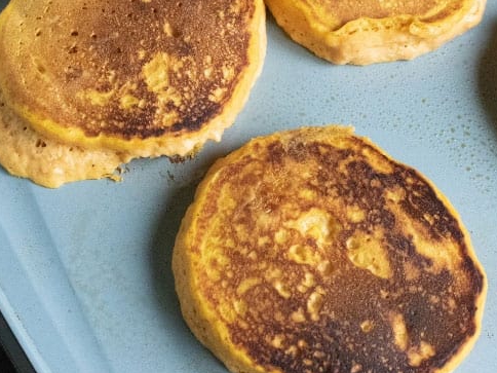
**How wide does the browned pancake top at [336, 263] measure? Reply in plain English.**
9.2 cm, roughly.

**How far from the camera would you say the golden brown pancake at [125, 47] is? Reply in plain English.**
Looks like 35.3 cm.

**From where this photo was taken, how far away is the browned pancake top at [336, 263]? Reply in plain English.**
I'd estimate 33.6 cm.

**If you measured straight from the browned pancake top at [336, 263] to the golden brown pancake at [125, 47] with a ruler, what would you get? Reply in plain English.**
Just about 9.4 cm.

